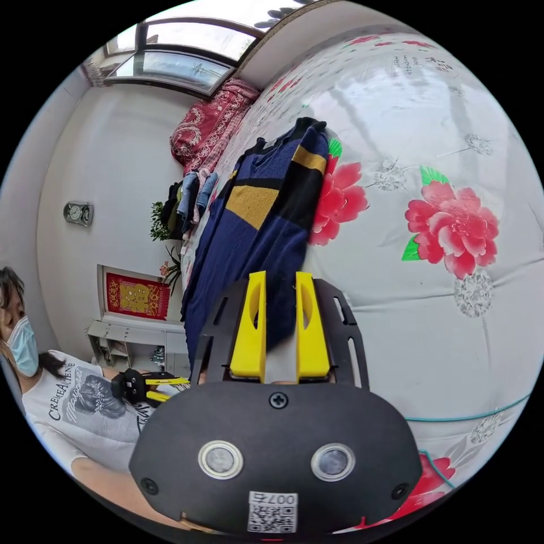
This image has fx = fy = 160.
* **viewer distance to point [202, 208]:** 83.5 centimeters
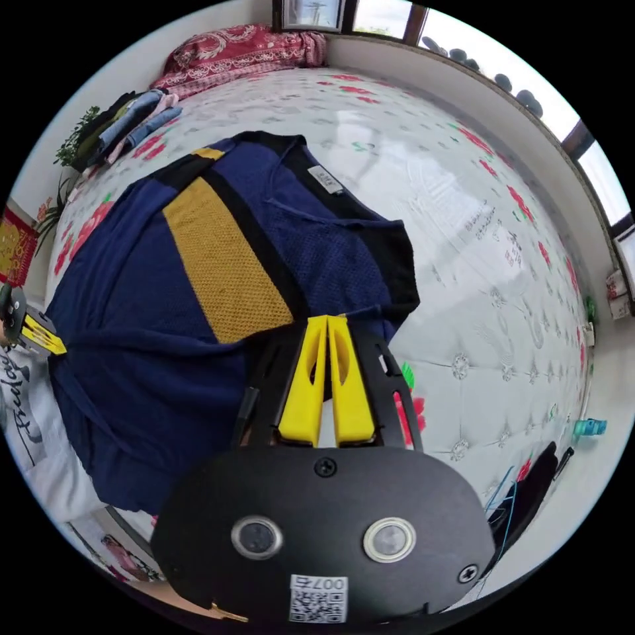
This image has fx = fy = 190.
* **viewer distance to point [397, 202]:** 20.6 centimeters
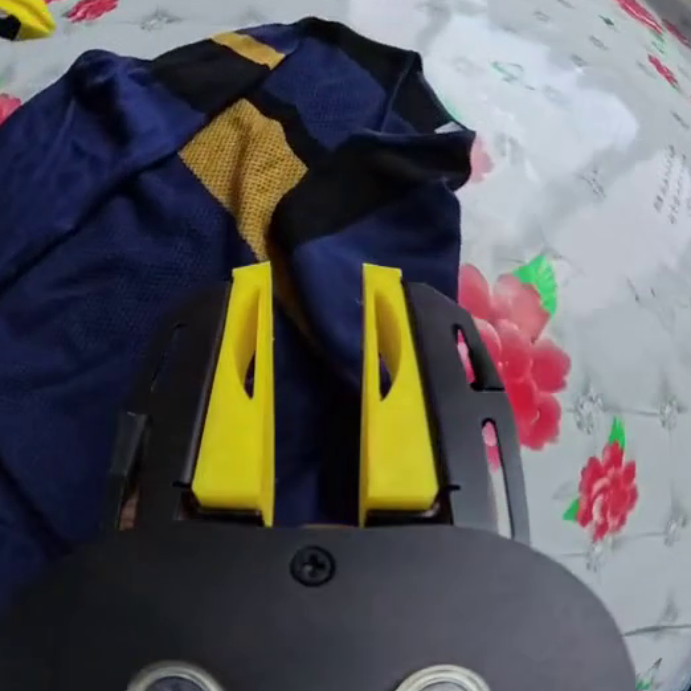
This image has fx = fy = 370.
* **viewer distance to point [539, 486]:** 23.1 centimeters
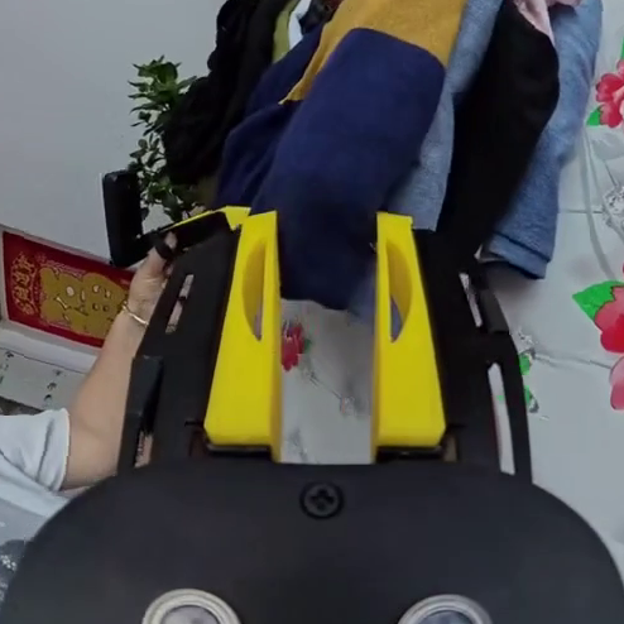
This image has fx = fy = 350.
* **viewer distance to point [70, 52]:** 79.0 centimeters
